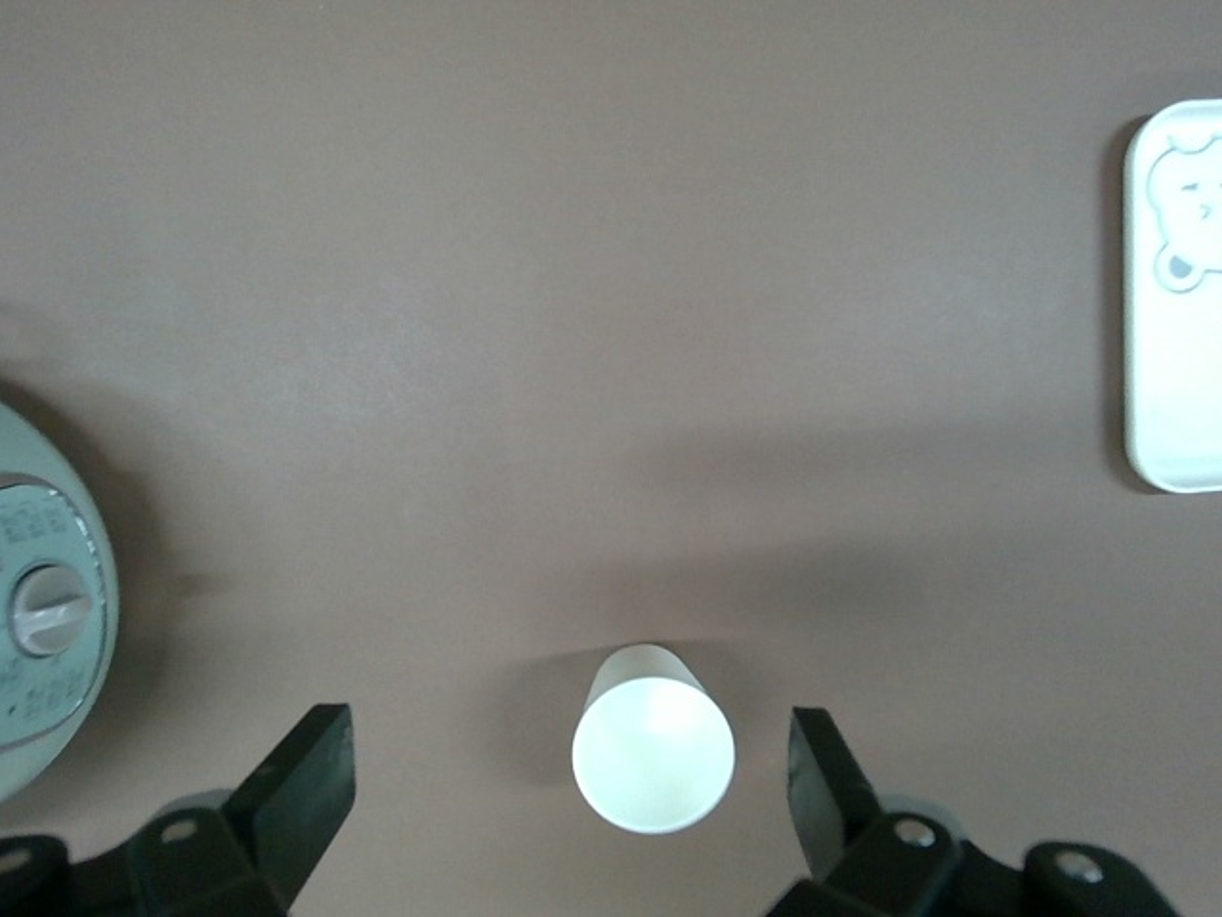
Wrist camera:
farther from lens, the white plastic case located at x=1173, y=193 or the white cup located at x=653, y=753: The white plastic case.
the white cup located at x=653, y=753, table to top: 92 millimeters.
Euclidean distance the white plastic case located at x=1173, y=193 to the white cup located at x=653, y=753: 428 millimeters.
